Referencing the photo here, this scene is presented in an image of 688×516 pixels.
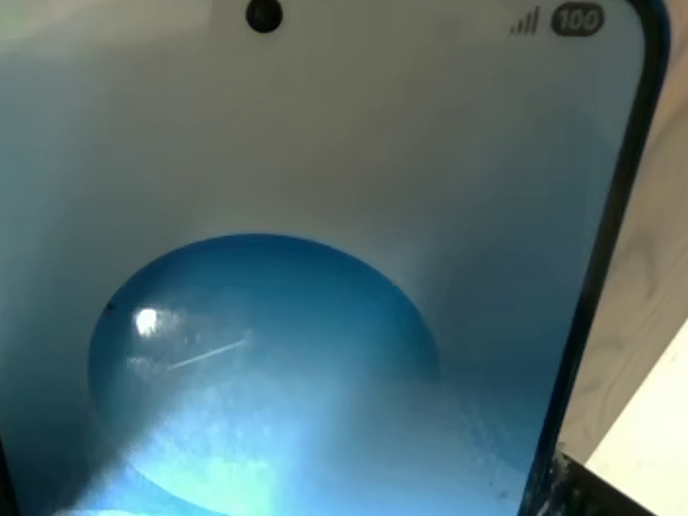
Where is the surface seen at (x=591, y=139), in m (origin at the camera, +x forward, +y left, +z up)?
(0.070, -0.026, 0.012)

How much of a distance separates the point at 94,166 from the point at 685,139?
29.4 cm

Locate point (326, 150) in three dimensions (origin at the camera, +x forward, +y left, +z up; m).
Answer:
(0.068, 0.002, 0.011)

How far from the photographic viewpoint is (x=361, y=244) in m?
0.07

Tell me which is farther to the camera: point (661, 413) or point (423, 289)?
point (661, 413)

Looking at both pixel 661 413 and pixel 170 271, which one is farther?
pixel 661 413

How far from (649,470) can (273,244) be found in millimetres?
739

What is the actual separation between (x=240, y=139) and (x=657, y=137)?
26.3 centimetres

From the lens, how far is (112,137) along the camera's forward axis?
66 mm

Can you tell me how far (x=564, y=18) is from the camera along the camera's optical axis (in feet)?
0.21

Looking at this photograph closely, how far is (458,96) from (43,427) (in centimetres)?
6.7

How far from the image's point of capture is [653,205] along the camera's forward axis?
1.099ft

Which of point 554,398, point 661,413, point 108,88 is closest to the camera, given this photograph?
point 108,88

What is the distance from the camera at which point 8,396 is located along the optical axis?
7.9cm

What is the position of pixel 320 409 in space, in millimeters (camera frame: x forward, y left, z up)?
(83, 3, -20)

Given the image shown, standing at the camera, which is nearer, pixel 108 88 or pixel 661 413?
pixel 108 88

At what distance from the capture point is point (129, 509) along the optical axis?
0.09 meters

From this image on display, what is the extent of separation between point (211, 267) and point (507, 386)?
0.133 ft

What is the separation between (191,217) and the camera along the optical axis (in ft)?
0.23

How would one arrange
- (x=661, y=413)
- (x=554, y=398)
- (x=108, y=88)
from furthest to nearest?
1. (x=661, y=413)
2. (x=554, y=398)
3. (x=108, y=88)

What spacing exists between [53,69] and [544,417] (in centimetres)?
7.3

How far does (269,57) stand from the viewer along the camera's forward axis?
0.209 ft

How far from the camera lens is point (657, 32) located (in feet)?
0.21
